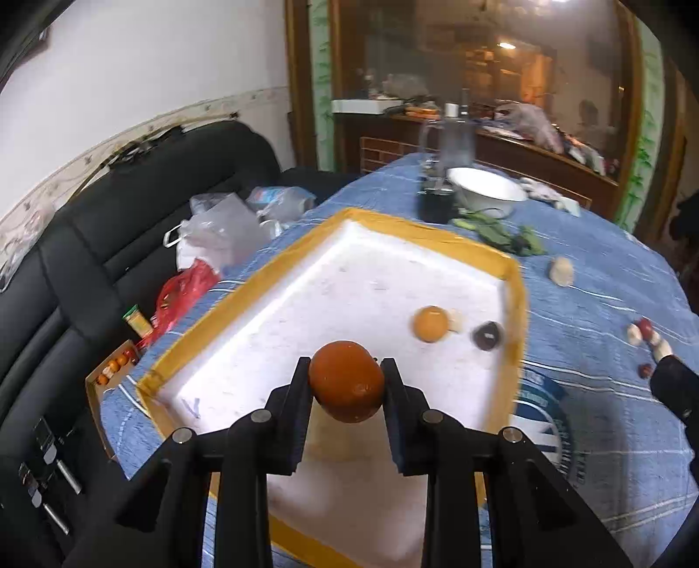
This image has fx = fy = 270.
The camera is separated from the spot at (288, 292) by 0.263m.
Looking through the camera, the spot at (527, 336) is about 0.220m away.
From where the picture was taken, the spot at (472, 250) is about 0.269m away.
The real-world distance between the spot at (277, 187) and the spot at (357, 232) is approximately 0.615m.
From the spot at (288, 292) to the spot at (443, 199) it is 0.241m.
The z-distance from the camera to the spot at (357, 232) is 0.328m.
